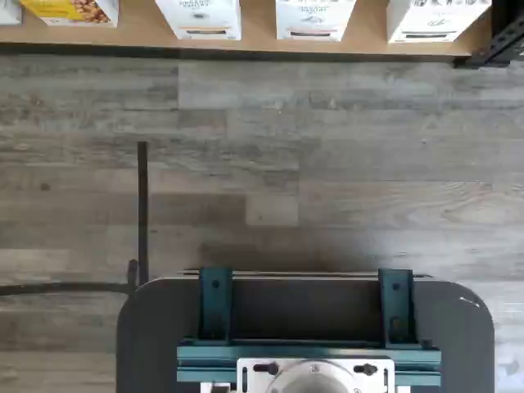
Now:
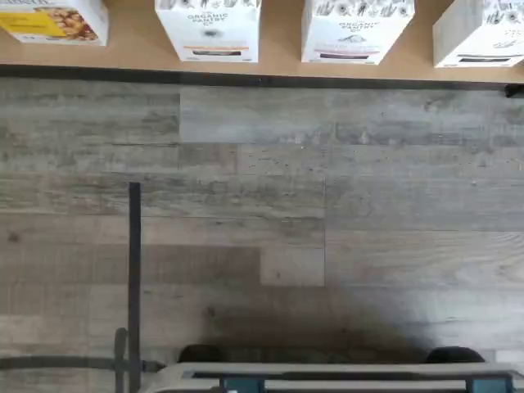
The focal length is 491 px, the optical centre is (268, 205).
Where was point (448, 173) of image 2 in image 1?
[402, 132]
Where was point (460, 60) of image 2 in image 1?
[405, 36]
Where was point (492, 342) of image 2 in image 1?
[437, 273]
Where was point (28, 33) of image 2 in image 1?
[53, 17]
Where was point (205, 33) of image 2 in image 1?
[194, 16]
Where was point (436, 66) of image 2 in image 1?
[389, 42]
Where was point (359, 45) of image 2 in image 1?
[318, 24]
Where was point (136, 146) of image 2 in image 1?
[143, 112]
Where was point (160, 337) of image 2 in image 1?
[164, 268]
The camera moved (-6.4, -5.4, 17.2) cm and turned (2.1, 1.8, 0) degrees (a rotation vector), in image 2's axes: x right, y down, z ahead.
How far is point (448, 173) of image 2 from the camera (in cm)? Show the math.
Match in image 1: (402, 132)
Lens distortion: small
Corrected for the turn = (402, 132) rotated by (-2.1, -1.8, 0) degrees = (385, 151)
Disparity in x = 385 - 448 = -63 px
Pixels from centre = 385 - 268 = 117 px
Depth = (focal length * move right - pixels from centre * move ahead) / disparity = (491 * (-6.4) - 117 * 17.2) / (-63) = (-3142.4 - 2012.4) / (-63) = -5154.8 / (-63) = 81.8 cm
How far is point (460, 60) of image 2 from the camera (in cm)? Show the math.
Match in image 1: (405, 36)
Lens distortion: small
Corrected for the turn = (405, 36) rotated by (-2.1, -1.8, 0) degrees = (387, 57)
Disparity in x = 387 - 460 = -73 px
Pixels from centre = 387 - 268 = 119 px
Depth = (focal length * move right - pixels from centre * move ahead) / disparity = (491 * (-6.4) - 119 * 17.2) / (-73) = (-3142.4 - 2046.8) / (-73) = -5189.2 / (-73) = 71.1 cm
